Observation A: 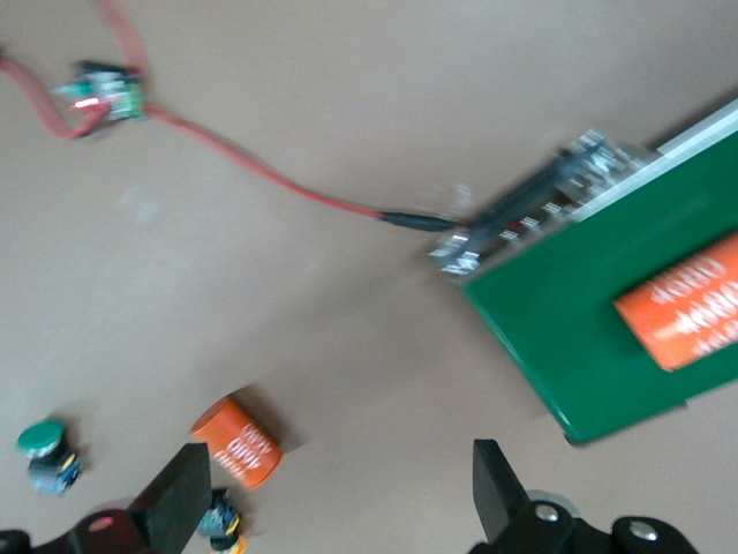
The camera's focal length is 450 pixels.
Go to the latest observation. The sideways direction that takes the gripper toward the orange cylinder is left.
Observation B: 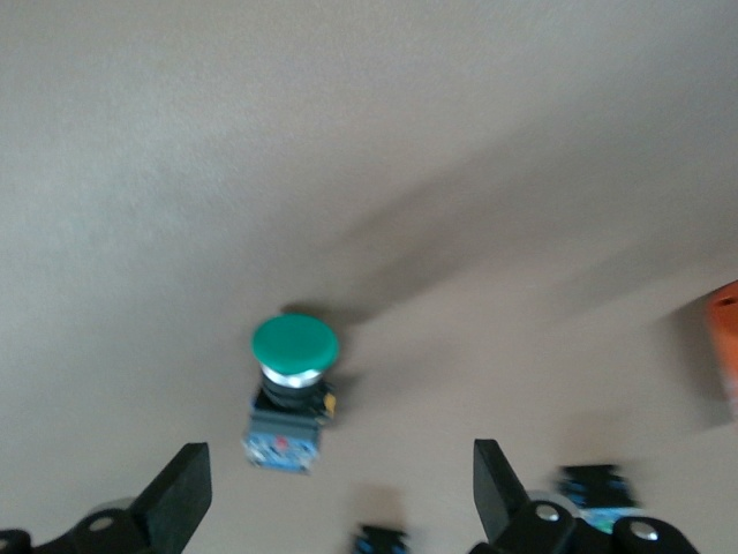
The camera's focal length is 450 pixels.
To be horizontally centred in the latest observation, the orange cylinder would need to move left.
